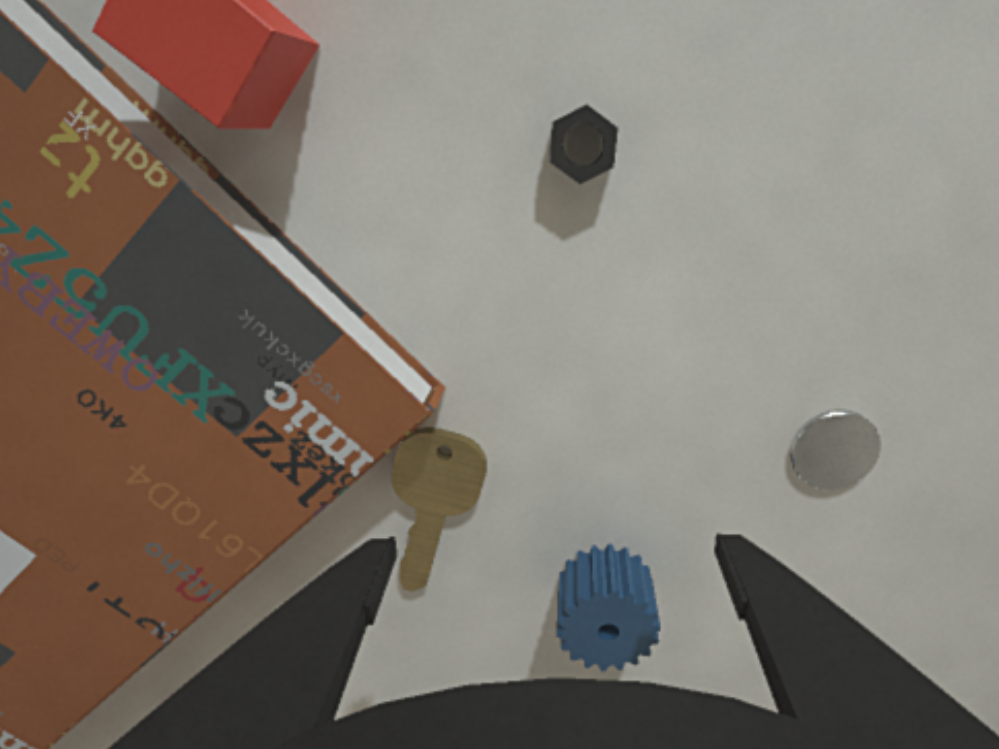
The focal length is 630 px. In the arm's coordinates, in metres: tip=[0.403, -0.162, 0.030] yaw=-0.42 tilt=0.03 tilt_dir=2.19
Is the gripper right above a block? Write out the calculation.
Block: pixel (203, 31)
Where the gripper would land: (560, 444)
Offset right in the picture ≈ -0.058 m
Offset up in the picture ≈ 0.087 m
Picture right, in the arm's axes = (cos(yaw), sin(yaw)) = (cos(-0.42), sin(-0.42)) = (0.913, -0.408)
Picture up, in the arm's axes = (-sin(yaw), cos(yaw)) = (0.408, 0.913)
Move = offset right * picture right + offset up * picture up = -0.058 * (0.913, -0.408) + 0.087 * (0.408, 0.913) = (-0.017, 0.103) m
Goal = tip + move = (0.403, -0.162) + (-0.017, 0.103) = (0.386, -0.059) m
Length of the move = sqrt((-0.017)^2 + 0.103^2) = 0.104 m
Lined up (within 0.02 m)? 0.104 >= 0.02, so no
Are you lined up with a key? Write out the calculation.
Key: pixel (434, 492)
Where the gripper would land: (560, 444)
Offset right in the picture ≈ -0.032 m
Offset up in the picture ≈ -0.012 m
Picture right, in the arm's axes = (cos(yaw), sin(yaw)) = (cos(-0.42), sin(-0.42)) = (0.913, -0.408)
Picture up, in the arm's axes = (-sin(yaw), cos(yaw)) = (0.408, 0.913)
Move = offset right * picture right + offset up * picture up = -0.032 * (0.913, -0.408) + (-0.012) * (0.408, 0.913) = (-0.034, 0.002) m
Goal = tip + move = (0.403, -0.162) + (-0.034, 0.002) = (0.369, -0.160) m
Length of the move = sqrt((-0.034)^2 + 0.002^2) = 0.034 m
Lined up (within 0.02 m)? 0.034 >= 0.02, so no
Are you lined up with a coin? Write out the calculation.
Coin: pixel (834, 448)
Where the gripper would land: (560, 444)
Offset right in the picture ≈ 0.067 m
Offset up in the picture ≈ -0.001 m
Picture right, in the arm's axes = (cos(yaw), sin(yaw)) = (cos(-0.42), sin(-0.42)) = (0.913, -0.408)
Picture up, in the arm's axes = (-sin(yaw), cos(yaw)) = (0.408, 0.913)
Move = offset right * picture right + offset up * picture up = 0.067 * (0.913, -0.408) + (-0.001) * (0.408, 0.913) = (0.061, -0.028) m
Goal = tip + move = (0.403, -0.162) + (0.061, -0.028) = (0.464, -0.190) m
Length of the move = sqrt(0.061^2 + (-0.028)^2) = 0.067 m
Lined up (within 0.02 m)? 0.067 >= 0.02, so no
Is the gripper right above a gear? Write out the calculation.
Gear: pixel (607, 599)
Where the gripper would land: (560, 444)
Offset right in the picture ≈ 0.012 m
Offset up in the picture ≈ -0.033 m
Picture right, in the arm's axes = (cos(yaw), sin(yaw)) = (cos(-0.42), sin(-0.42)) = (0.913, -0.408)
Picture up, in the arm's axes = (-sin(yaw), cos(yaw)) = (0.408, 0.913)
Move = offset right * picture right + offset up * picture up = 0.012 * (0.913, -0.408) + (-0.033) * (0.408, 0.913) = (-0.003, -0.035) m
Goal = tip + move = (0.403, -0.162) + (-0.003, -0.035) = (0.400, -0.197) m
Length of the move = sqrt((-0.003)^2 + (-0.035)^2) = 0.035 m
Lined up (within 0.02 m)? 0.035 >= 0.02, so no
